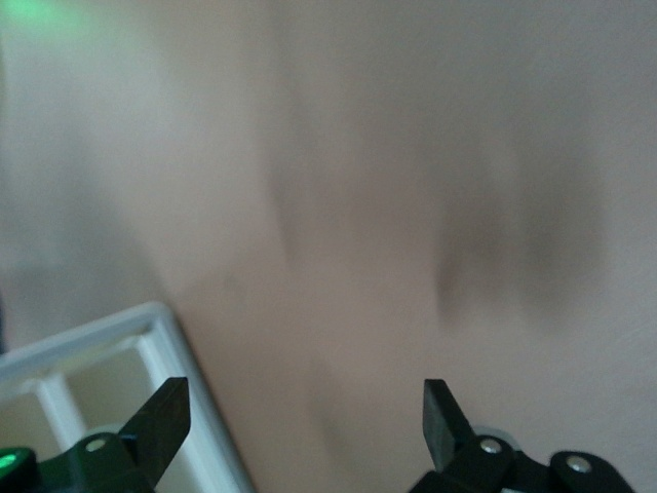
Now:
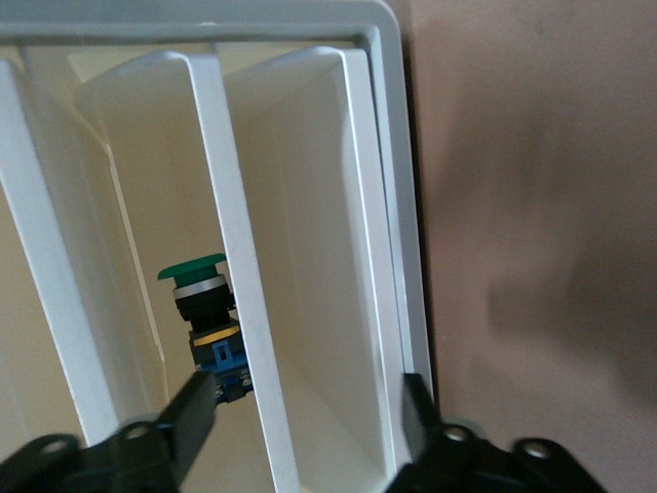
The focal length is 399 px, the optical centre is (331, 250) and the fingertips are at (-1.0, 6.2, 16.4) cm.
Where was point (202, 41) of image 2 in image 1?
[49, 366]
